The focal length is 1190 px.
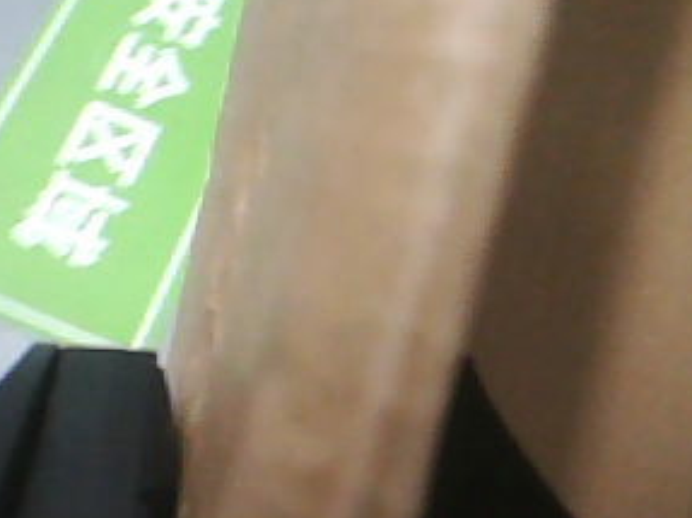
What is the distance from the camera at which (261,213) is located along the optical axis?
0.089 m

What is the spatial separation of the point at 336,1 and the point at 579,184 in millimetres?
254

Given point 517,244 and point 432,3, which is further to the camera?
point 517,244

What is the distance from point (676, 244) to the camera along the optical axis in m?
0.331

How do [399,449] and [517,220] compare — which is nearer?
[399,449]

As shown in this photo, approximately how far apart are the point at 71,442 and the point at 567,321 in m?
0.241

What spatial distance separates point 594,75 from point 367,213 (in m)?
0.270

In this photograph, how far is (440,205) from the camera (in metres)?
0.068

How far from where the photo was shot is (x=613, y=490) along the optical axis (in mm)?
326

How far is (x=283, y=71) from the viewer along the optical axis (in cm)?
10.0

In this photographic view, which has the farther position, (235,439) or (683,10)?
(683,10)

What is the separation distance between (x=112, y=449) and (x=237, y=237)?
2.1 centimetres

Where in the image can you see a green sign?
[95, 116]

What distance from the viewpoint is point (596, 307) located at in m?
0.328

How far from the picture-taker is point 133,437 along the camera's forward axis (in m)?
0.101

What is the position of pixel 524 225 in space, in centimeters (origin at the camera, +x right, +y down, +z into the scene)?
(4.7, -0.9, 32.1)

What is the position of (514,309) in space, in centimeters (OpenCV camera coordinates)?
(4.4, 1.3, 32.4)

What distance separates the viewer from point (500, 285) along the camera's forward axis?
12.79 inches
